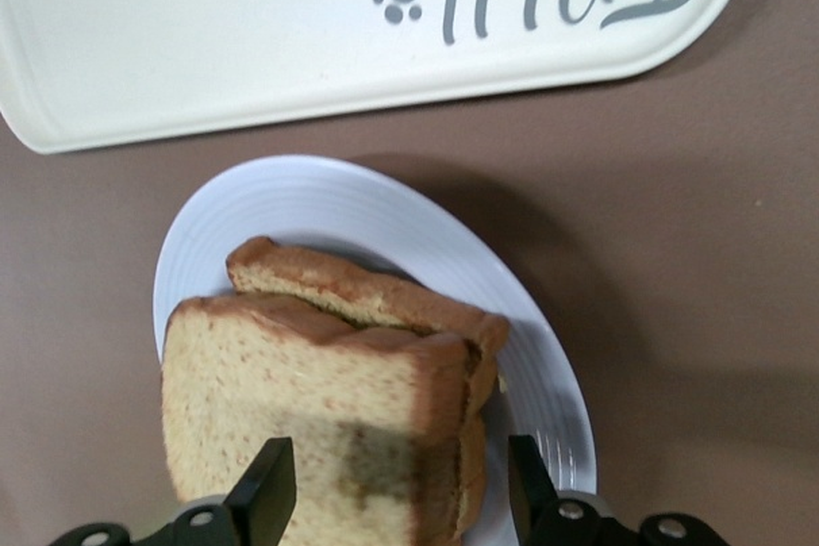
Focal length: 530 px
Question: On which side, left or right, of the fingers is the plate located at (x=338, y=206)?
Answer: Left, as far as I can tell.

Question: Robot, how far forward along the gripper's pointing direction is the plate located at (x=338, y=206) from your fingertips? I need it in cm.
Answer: 3.1 cm forward.

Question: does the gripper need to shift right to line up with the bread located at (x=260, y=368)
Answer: No.

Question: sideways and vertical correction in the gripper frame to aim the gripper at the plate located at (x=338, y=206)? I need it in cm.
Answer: It's 2.3 cm left and 7.8 cm up in the gripper's frame.

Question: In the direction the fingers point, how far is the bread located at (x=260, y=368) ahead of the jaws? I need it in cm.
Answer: Approx. 2.1 cm.

